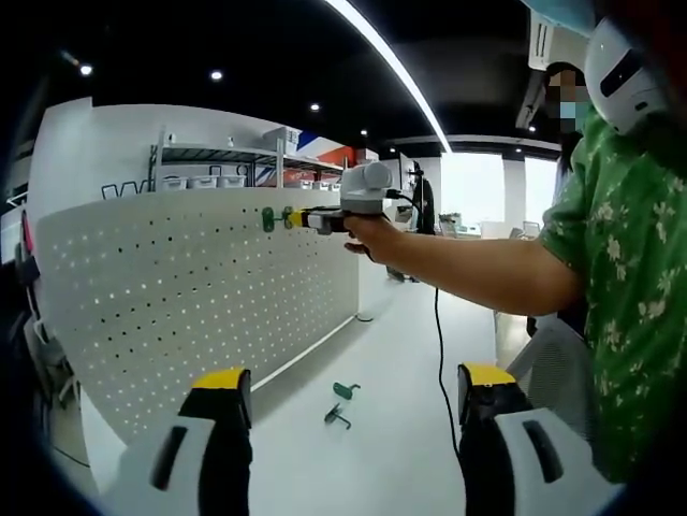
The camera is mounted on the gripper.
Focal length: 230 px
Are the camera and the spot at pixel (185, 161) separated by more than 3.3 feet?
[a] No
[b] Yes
[b]

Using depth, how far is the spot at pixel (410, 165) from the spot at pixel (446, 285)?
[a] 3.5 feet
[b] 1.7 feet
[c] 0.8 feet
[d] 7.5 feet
[d]

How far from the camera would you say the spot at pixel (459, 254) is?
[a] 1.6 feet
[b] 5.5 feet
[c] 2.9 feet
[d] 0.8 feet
[d]

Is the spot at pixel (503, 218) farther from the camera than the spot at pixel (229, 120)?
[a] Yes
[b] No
[a]

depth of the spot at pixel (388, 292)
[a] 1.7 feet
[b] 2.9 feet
[b]

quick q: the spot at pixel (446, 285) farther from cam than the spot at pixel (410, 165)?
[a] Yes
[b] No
[b]

